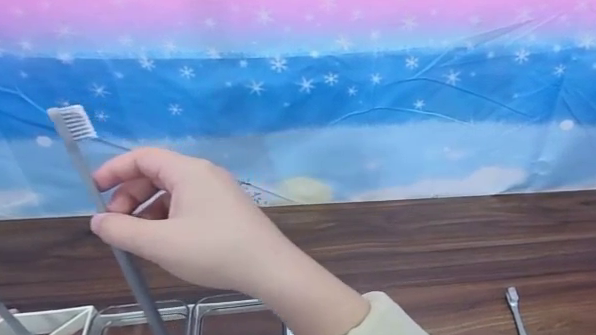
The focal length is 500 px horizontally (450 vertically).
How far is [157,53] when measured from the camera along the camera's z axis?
0.57 metres

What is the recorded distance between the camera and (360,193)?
26.89 inches

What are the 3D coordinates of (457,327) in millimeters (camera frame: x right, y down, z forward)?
(170, 190, 501)

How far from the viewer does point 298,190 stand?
672 mm

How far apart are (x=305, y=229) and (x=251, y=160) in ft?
0.38

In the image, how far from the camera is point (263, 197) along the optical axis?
679mm

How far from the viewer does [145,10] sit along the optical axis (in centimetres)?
54.6

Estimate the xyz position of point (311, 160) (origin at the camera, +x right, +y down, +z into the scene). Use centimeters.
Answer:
(1.9, -0.9, 65.3)

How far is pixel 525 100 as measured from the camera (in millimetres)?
620

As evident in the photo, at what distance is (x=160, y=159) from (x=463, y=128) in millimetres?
455

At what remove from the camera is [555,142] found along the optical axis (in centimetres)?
64.2

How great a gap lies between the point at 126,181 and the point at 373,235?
37.1 centimetres

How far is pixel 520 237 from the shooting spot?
23.85 inches

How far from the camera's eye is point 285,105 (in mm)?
605

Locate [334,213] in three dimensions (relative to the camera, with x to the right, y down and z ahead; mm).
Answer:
(48, 67, 668)

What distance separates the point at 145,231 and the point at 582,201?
2.090 ft
